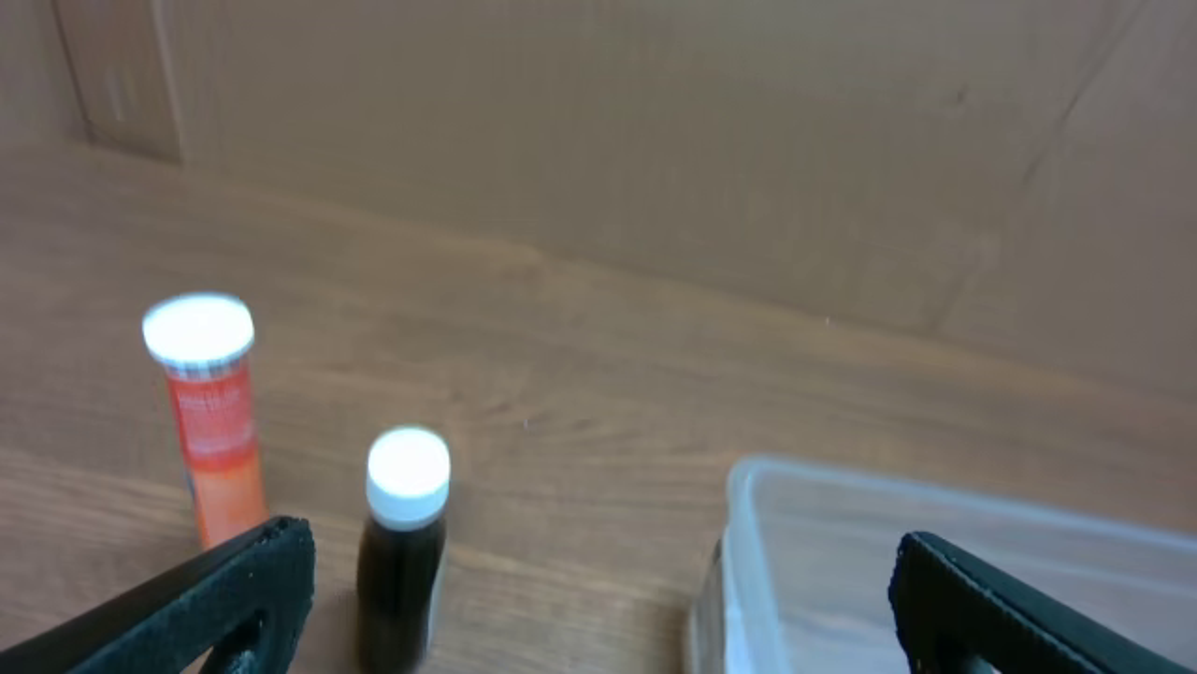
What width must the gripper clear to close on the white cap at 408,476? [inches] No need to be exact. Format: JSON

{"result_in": 1}

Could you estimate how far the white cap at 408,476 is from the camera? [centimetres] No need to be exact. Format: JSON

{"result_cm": 23}

